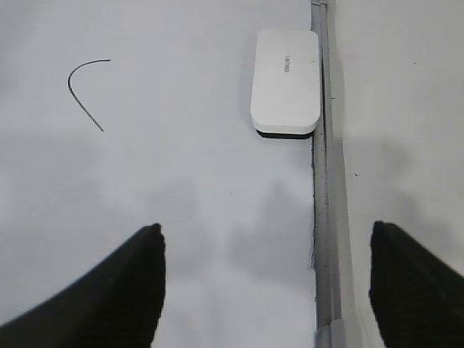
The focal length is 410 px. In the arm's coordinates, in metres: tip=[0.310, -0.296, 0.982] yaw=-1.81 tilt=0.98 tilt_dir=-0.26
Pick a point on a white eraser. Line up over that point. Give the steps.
White eraser: pixel (286, 90)
Spot straight below the gripper: (252, 343)
Gap right in the picture ≈ 0.029 m
Gap up in the picture ≈ 0.208 m
Picture right, in the arm's axes = (cos(yaw), sin(yaw)) = (cos(-1.81), sin(-1.81)) = (-0.237, -0.972)
Picture up, in the arm's axes = (-sin(yaw), cos(yaw)) = (0.972, -0.237)
Move = gap right × picture right + gap up × picture up = 0.029 × (-0.237, -0.972) + 0.208 × (0.972, -0.237) = (0.195, -0.077) m
Goal = tip + move = (0.310, -0.296) + (0.195, -0.077) = (0.505, -0.373) m
Distance to move = √(0.195² + (-0.077)²) = 0.210 m
Lined up to begin with (within 0.02 m)? 0.210 ≥ 0.02, so no
